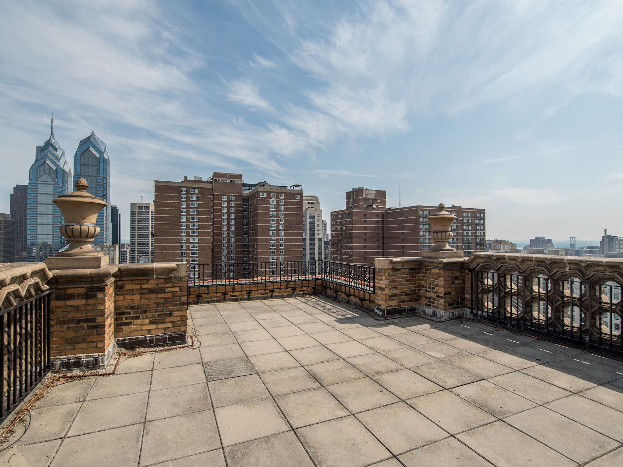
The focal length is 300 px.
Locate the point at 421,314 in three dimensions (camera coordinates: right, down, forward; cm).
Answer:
(256, 191, 709)

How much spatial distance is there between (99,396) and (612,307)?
23.2 ft

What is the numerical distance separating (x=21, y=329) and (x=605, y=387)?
22.2ft

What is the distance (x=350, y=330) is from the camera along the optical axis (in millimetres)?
5933

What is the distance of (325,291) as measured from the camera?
9.55 m

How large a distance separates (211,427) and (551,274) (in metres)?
5.72

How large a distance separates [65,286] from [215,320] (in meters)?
3.13

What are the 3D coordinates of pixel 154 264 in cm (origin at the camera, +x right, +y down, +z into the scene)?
(-263, 53, 489)

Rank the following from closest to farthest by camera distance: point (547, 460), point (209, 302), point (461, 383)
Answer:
point (547, 460)
point (461, 383)
point (209, 302)

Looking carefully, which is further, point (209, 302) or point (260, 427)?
point (209, 302)

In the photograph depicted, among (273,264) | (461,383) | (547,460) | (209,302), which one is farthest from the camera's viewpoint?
(273,264)

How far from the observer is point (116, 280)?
4671 millimetres

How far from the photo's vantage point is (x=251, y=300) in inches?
340

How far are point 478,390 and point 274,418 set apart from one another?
242 cm

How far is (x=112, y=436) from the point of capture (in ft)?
8.73

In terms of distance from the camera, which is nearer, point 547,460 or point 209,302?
point 547,460

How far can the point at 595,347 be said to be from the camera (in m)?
4.78

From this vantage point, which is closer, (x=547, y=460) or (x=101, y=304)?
(x=547, y=460)

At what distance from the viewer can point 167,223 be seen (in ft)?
235

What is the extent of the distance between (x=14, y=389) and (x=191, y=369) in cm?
181

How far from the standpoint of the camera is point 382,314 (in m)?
6.78

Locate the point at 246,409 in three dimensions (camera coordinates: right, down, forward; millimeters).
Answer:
(-690, 1861, 3114)

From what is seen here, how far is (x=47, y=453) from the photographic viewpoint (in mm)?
2407
